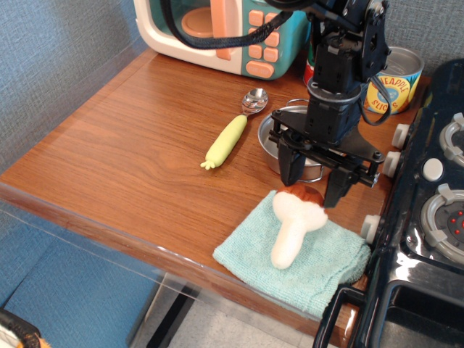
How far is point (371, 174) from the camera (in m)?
0.35
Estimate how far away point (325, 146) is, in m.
0.35
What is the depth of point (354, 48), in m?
0.30
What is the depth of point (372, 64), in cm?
31.2
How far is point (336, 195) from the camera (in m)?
0.37
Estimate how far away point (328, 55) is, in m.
0.31
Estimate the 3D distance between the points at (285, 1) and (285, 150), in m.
0.17
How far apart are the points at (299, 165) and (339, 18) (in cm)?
16.9
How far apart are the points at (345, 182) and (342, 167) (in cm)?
1.2
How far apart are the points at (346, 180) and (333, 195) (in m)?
0.02
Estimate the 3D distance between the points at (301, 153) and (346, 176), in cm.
4.9
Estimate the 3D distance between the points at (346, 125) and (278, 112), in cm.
6.2
